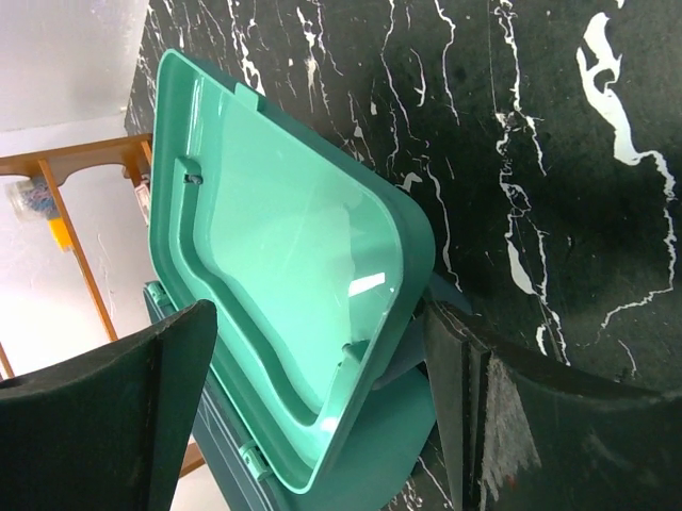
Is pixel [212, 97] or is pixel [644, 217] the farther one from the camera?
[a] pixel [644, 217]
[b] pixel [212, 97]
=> b
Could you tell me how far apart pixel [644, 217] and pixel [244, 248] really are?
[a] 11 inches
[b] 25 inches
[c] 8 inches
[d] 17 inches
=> c
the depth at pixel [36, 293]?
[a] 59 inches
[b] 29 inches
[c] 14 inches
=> b
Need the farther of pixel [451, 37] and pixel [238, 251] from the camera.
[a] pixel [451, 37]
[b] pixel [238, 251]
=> b
